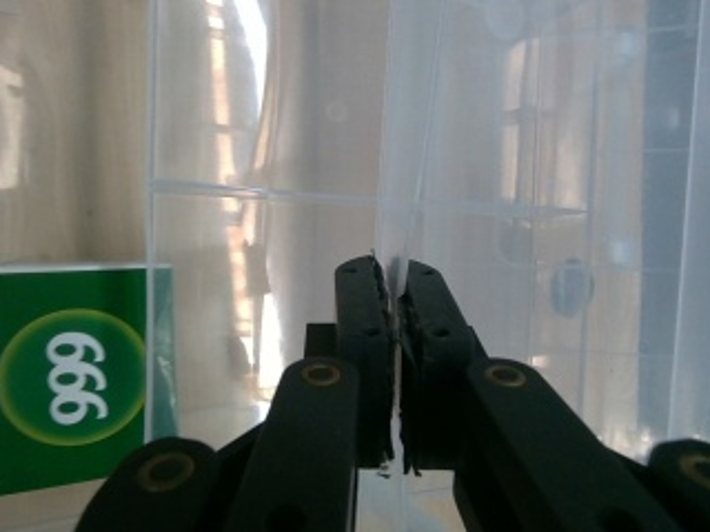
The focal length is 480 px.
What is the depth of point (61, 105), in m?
0.246
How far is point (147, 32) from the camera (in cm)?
25.5
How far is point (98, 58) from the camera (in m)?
0.251
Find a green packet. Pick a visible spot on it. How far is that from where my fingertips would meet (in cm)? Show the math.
Where the fingertips would meet: at (379, 293), depth ≈ 11.2 cm
Green packet: at (52, 318), depth ≈ 18.4 cm
Ahead = object depth - fingertip depth = 18.4 - 11.2 = 7.2 cm
Right of the fingertips ≈ -11.9 cm
Down from the fingertips ≈ 1.4 cm
Straight-line distance = √(ahead² + right² + down²) = √(7.2² + (-11.9)² + 1.4²) = 14.0 cm
